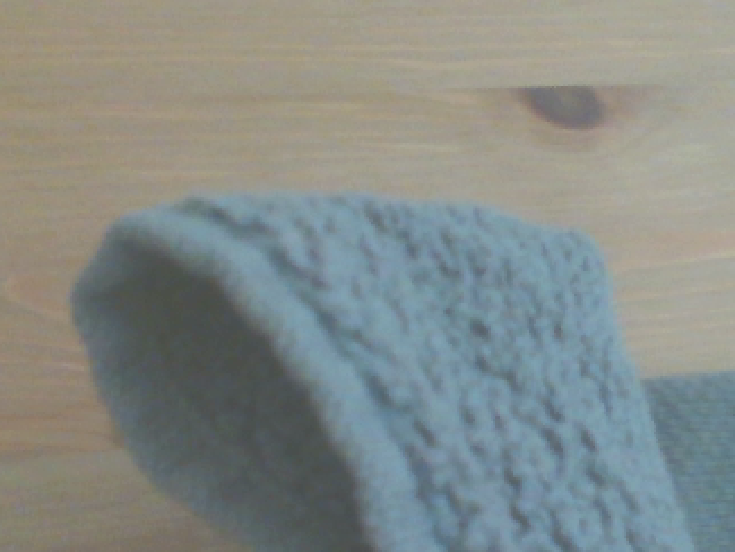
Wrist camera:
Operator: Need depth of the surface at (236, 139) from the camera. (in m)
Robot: 0.365 m
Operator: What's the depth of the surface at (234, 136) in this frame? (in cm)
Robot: 36.5 cm
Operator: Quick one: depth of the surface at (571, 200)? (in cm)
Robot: 38.7 cm
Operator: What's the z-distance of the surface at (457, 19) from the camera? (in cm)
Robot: 39.7 cm
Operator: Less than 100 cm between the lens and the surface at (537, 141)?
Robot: yes
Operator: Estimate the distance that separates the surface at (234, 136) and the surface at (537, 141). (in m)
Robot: 0.087 m
